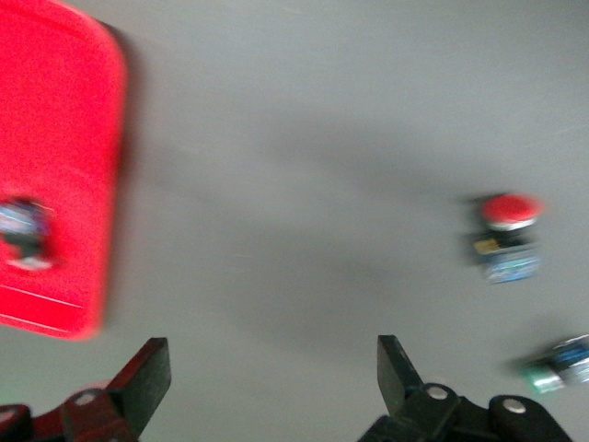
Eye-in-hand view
Query: Does a rightward nudge carry the red tray at pixel column 55, row 138 away from the centre or toward the centre of the image?
Result: toward the centre
Query: If every pixel's x were replaced by width minus x, which side would the red tray at pixel column 55, row 138 land on, left or right?
Result: right
